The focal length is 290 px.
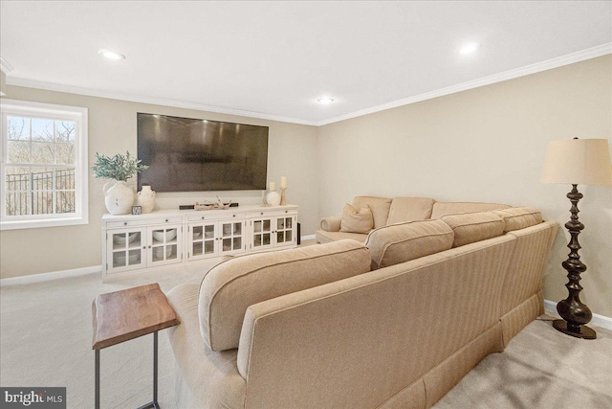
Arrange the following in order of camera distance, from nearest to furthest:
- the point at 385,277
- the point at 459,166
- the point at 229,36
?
the point at 385,277 < the point at 229,36 < the point at 459,166

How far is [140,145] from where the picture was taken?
12.7 ft

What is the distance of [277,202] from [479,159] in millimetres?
2928

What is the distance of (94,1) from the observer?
1817 millimetres

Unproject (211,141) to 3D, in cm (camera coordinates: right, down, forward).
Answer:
(-144, -96, 440)

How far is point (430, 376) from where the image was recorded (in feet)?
4.81

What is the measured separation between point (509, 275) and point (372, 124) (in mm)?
3030

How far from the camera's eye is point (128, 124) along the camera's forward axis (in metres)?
3.83

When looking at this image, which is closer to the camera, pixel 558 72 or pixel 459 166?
pixel 558 72

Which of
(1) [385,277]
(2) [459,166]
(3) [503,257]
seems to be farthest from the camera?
(2) [459,166]

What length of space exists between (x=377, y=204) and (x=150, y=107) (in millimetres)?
3405

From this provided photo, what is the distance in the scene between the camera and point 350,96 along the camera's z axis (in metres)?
3.79

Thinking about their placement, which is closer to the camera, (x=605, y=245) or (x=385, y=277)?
(x=385, y=277)

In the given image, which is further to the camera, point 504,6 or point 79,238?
point 79,238

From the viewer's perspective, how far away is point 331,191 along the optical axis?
5293 millimetres

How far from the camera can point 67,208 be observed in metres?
3.65

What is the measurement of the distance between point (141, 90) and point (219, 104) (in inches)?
40.8

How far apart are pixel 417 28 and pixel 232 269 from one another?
7.09 ft

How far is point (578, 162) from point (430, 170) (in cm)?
164

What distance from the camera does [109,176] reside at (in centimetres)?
349

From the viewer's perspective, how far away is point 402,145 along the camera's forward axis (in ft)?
13.2

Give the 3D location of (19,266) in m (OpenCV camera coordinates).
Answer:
(-3.28, 0.71, 3.30)

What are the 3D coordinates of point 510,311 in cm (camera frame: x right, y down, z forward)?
(151, 79, 213)
